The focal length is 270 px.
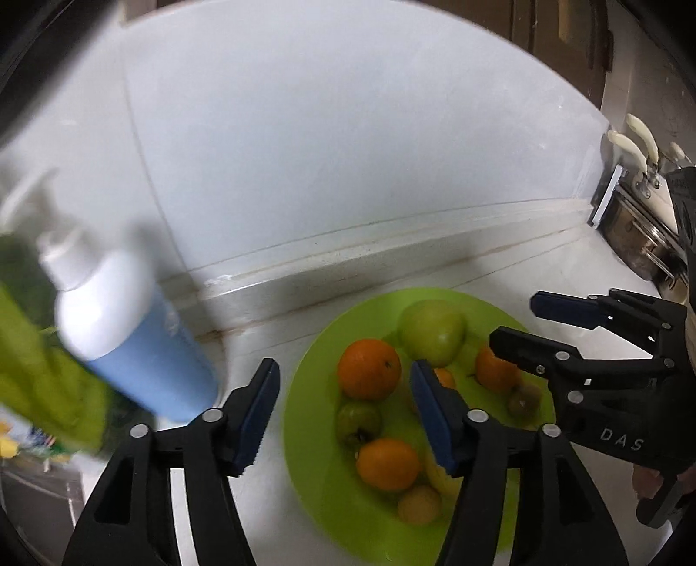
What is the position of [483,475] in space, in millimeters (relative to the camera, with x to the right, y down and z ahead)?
(35, 46, 50)

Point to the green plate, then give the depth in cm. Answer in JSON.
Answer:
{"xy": [313, 479], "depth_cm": 13.0}

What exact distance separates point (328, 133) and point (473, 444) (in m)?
0.178

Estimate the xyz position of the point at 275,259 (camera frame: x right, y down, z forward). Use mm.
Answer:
(-54, -28, 204)

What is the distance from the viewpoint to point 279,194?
0.168 meters

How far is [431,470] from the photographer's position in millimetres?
119

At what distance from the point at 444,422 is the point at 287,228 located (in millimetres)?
165

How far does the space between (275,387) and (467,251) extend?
25.6 cm

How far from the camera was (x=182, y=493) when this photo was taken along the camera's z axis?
0.124 metres

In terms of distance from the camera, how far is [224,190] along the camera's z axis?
0.488ft

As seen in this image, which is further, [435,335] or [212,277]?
[212,277]

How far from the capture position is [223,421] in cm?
7.2

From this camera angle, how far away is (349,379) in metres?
0.159

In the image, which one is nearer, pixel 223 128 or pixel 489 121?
pixel 223 128

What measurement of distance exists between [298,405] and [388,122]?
20.0 cm

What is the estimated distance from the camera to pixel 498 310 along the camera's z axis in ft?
0.693

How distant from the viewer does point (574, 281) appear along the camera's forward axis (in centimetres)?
27.2

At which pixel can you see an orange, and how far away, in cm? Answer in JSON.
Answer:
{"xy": [369, 369], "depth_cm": 15.7}

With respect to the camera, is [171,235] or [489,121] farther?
[489,121]
